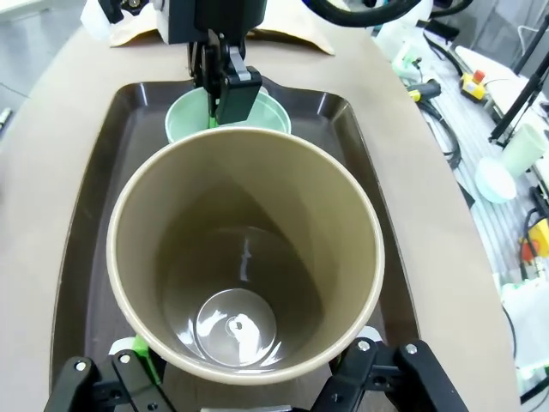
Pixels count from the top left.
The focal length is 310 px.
[request] What's the distance to the spot at (30, 183) from the camera position? I need it in cm.
[reply] Around 26.6 centimetres
[request] If I'm looking through this camera, how far away is the spot at (426, 169)? I need it in cm.
[reply] Around 36.9 centimetres
[request] Tell me how far it is between the spot at (30, 183) and the spot at (285, 47). I need it in cm.
[reply] Around 43.2 centimetres
[request] How far away from the viewer does the spot at (229, 73) sit? I need it in cm.
[reply] Around 21.9 centimetres
